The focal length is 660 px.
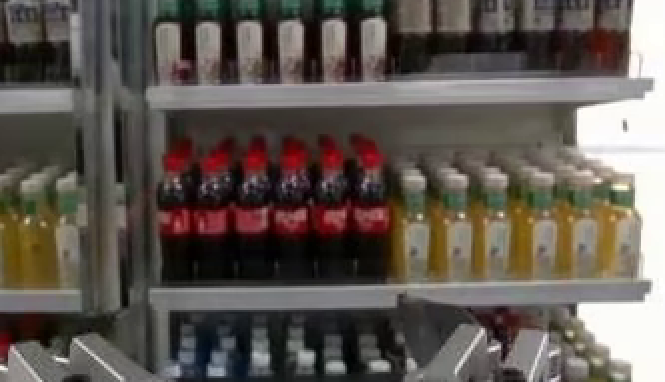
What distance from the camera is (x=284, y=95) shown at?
1144 millimetres

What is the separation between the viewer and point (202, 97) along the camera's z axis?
44.63 inches

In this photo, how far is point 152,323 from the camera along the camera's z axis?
3.955 feet

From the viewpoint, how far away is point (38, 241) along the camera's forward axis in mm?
1147

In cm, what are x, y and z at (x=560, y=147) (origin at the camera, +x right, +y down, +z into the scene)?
(46.2, -9.1, 142.2)

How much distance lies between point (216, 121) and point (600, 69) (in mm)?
757

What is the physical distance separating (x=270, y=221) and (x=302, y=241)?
0.067m

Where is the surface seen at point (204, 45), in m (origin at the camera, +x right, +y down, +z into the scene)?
(-0.228, -0.258, 1.151)

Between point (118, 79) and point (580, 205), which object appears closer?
point (118, 79)

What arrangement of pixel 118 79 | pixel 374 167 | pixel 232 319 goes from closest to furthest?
pixel 118 79 → pixel 374 167 → pixel 232 319

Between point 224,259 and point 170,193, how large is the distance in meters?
0.154

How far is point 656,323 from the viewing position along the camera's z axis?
1646 millimetres

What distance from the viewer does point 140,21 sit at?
1.137 m

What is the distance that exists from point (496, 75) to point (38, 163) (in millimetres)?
965

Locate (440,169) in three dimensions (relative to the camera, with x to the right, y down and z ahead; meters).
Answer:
(0.196, -0.041, 1.266)

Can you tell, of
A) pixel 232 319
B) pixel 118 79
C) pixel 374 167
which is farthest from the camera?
pixel 232 319

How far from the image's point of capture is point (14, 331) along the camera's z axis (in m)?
1.256

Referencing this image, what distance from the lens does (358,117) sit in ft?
4.834

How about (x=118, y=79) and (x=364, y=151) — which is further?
(x=364, y=151)

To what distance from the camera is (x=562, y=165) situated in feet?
4.146

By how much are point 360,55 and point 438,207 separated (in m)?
0.300

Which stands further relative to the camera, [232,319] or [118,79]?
[232,319]

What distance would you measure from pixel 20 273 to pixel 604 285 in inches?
40.44
